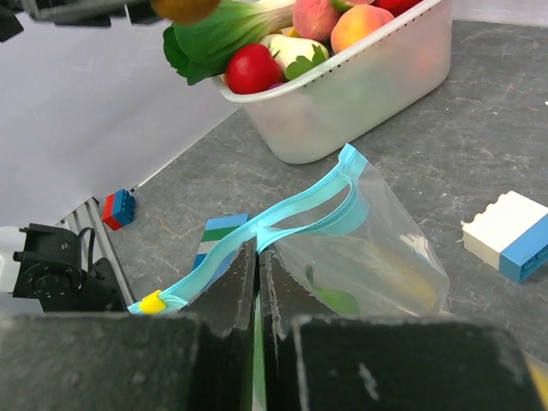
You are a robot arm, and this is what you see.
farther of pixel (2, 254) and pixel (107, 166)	Pixel (107, 166)
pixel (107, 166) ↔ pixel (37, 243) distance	34.1 cm
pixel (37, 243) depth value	42.9 cm
